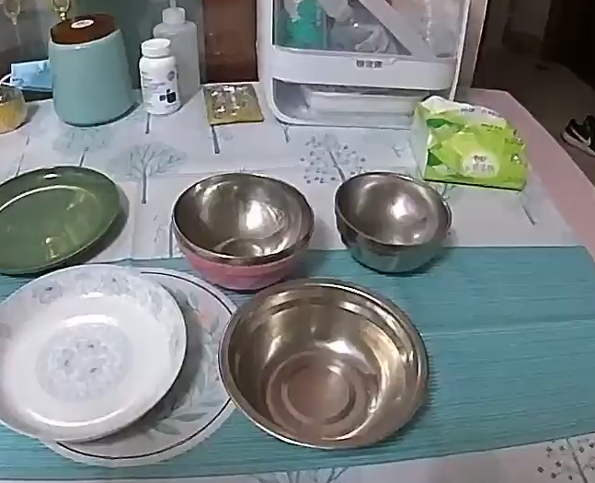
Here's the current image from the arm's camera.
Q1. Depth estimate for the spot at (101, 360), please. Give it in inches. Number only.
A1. 16.9

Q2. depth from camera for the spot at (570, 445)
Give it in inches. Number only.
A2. 15.9

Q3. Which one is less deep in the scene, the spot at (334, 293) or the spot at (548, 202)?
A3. spot at (334, 293)

